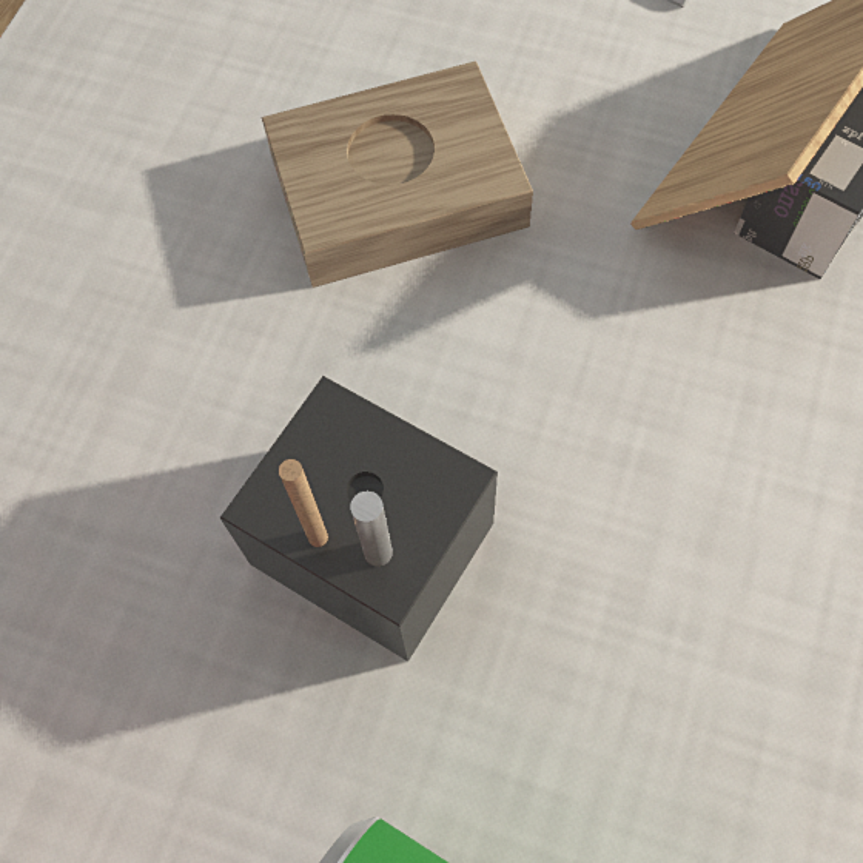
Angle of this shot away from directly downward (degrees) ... 24°
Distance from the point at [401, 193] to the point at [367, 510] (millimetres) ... 155 millimeters
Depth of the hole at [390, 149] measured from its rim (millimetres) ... 3 millimeters
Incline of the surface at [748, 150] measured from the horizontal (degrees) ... 54°
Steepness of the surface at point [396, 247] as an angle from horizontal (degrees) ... 90°
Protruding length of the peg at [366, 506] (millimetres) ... 38 millimeters
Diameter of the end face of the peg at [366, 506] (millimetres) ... 8 millimeters
